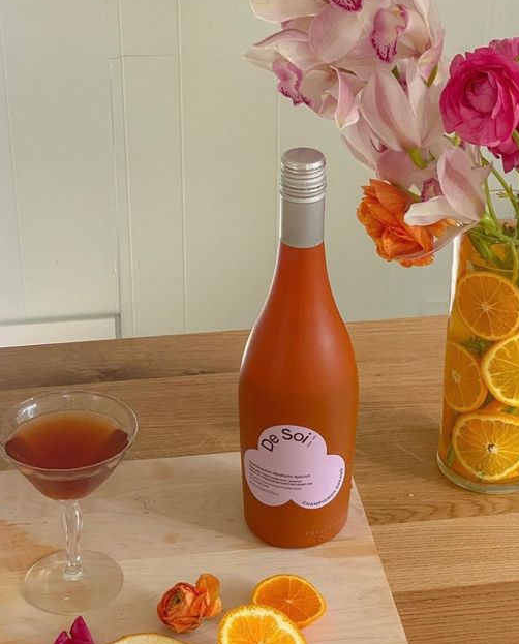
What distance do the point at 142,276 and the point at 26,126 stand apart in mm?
381

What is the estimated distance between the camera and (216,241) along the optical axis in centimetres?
233

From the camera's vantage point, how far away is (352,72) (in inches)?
37.1

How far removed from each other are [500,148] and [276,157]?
131 cm

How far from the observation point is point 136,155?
2223mm

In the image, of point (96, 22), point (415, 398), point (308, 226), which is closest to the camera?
point (308, 226)

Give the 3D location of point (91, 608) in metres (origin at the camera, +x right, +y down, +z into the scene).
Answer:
(-0.15, 0.25, 1.00)

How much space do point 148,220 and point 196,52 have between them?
35 centimetres

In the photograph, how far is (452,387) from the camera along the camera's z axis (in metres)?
1.13

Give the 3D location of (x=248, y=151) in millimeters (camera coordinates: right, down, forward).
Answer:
(-21, -331, 2246)

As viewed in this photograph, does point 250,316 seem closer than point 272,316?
No

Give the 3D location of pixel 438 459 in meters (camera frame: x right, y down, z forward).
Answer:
(0.19, 0.14, 1.19)

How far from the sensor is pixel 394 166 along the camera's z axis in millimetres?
961

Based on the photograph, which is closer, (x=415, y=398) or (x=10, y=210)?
(x=415, y=398)

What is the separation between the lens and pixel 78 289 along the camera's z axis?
2356 millimetres

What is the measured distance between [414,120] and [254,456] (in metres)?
0.33

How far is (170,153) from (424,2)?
1.37 m

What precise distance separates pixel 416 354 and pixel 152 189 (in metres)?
1.01

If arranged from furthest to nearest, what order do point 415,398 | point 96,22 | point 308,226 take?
1. point 96,22
2. point 415,398
3. point 308,226

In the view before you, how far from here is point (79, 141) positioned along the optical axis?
2.20 m

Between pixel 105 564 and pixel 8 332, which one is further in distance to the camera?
pixel 8 332

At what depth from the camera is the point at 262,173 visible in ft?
7.44

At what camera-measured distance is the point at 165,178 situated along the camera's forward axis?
225 cm
